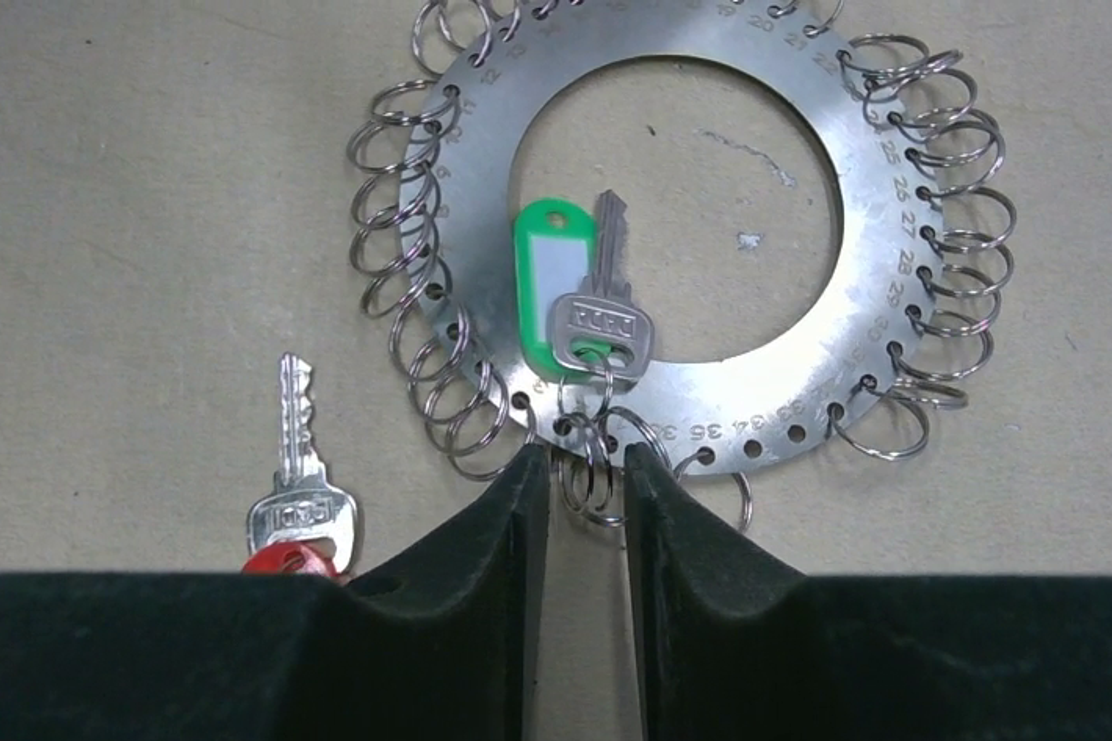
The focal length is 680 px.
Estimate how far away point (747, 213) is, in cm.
17.8
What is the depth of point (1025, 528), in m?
0.164
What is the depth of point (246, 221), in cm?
17.1
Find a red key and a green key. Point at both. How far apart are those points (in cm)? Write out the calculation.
Red key: at (292, 556), depth ~ 15.1 cm
Green key: at (555, 226), depth ~ 17.2 cm
Offset in the image plane ~ 9.7 cm
Depth offset = 17.2 - 15.1 = 2.1 cm
Total distance = sqrt(offset in the image plane**2 + depth offset**2) = sqrt(9.7**2 + 2.1**2) = 9.9 cm
